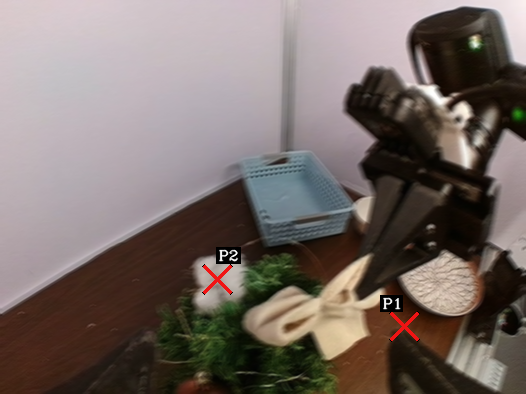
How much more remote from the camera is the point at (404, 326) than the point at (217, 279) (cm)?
19.7
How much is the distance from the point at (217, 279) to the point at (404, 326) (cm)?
39.1
